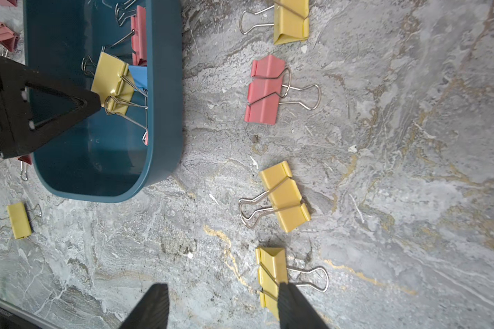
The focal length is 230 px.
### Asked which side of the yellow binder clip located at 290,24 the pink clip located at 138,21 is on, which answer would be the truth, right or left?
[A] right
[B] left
[B] left

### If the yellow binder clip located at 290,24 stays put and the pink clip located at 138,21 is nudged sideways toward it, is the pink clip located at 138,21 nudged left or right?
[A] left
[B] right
[B] right

